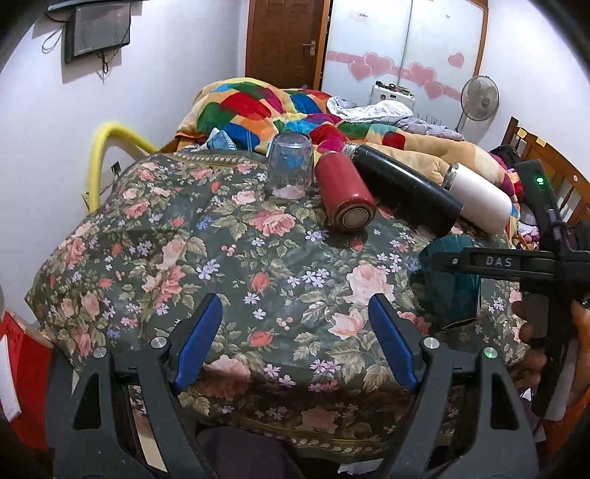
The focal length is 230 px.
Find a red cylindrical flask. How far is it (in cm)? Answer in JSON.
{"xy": [349, 203], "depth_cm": 24.5}
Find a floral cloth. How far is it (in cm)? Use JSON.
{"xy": [295, 368], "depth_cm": 17.5}
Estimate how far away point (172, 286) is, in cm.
21.7
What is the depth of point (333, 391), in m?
0.170
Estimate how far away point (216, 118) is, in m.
0.630
